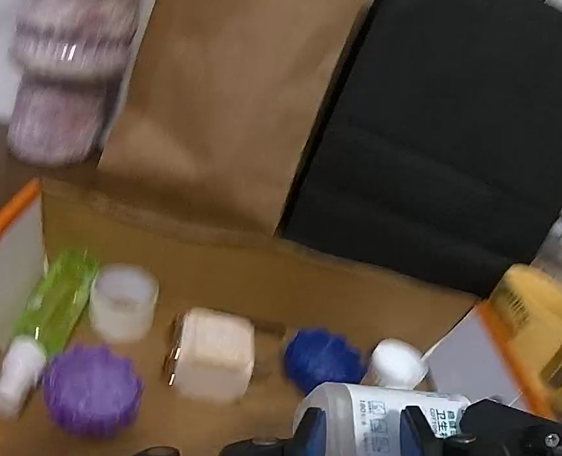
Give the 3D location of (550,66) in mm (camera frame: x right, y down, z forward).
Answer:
(243, -163, 386)

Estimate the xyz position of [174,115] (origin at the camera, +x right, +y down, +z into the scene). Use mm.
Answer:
(-112, -116, 481)

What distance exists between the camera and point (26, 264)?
0.272 m

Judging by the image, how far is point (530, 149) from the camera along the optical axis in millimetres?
419

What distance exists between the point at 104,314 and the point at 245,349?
3.53 inches

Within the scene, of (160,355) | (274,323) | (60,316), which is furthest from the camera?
(274,323)

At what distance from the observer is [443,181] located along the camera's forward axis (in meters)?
0.442

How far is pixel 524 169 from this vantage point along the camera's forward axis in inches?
16.83

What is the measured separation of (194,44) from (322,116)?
151 millimetres

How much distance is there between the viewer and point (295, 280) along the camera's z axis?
32.6 centimetres

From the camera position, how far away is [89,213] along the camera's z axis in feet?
0.973

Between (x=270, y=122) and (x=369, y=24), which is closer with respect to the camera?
(x=369, y=24)

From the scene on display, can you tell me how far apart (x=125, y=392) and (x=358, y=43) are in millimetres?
350

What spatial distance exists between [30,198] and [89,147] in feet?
0.794

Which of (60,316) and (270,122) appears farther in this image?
(270,122)

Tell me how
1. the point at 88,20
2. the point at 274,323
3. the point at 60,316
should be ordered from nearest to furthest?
1. the point at 60,316
2. the point at 274,323
3. the point at 88,20

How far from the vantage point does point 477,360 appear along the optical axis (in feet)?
1.033

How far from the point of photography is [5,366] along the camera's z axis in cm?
21.1

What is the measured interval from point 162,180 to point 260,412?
0.952 feet

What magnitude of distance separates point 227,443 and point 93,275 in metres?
0.137

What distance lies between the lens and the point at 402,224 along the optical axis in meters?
0.462

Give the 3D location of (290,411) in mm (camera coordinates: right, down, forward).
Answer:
(4, 111, 280)

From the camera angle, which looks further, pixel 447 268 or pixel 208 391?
pixel 447 268
